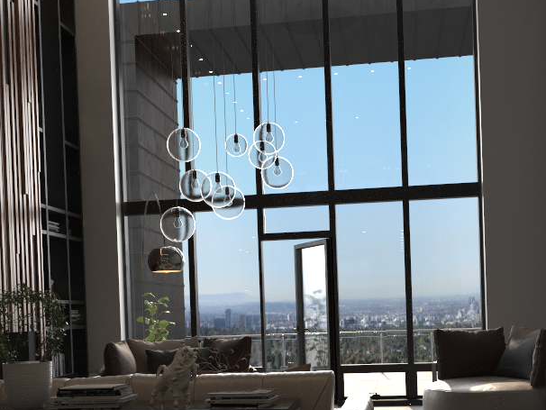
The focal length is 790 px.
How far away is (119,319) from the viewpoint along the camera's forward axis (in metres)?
9.39

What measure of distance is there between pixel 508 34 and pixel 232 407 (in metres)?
7.04

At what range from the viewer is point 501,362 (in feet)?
24.3

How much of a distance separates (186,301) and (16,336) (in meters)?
2.42

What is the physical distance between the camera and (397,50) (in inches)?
372

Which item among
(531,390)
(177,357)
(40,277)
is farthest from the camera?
(40,277)

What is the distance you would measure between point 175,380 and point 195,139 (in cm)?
268

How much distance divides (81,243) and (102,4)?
2864 mm

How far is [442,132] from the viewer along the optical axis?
30.6ft

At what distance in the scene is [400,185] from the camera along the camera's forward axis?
933 cm

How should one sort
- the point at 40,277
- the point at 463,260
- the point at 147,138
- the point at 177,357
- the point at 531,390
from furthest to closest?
the point at 147,138, the point at 463,260, the point at 40,277, the point at 531,390, the point at 177,357

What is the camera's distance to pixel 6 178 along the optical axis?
7.48 meters

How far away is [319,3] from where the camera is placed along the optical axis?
32.1ft

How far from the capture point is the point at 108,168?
9.65 m

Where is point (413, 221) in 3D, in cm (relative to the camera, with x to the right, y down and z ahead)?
(164, 19, 925)

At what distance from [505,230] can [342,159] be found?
6.75 ft

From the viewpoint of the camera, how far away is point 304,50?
9.73 meters

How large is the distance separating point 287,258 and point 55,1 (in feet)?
60.5

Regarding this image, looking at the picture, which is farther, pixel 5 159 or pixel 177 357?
pixel 5 159

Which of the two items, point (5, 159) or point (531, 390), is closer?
point (531, 390)

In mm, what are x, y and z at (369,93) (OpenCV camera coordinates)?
(1138, -1287, 9534)

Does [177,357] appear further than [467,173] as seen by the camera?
No

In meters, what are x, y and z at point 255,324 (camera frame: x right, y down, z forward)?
(-0.21, 1.43, 9.39)
